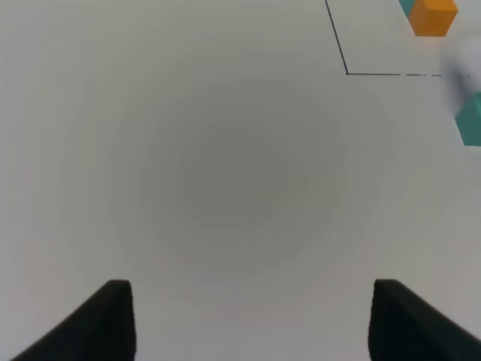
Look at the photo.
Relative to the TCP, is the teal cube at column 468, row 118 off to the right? yes
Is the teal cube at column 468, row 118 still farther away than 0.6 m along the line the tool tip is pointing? no
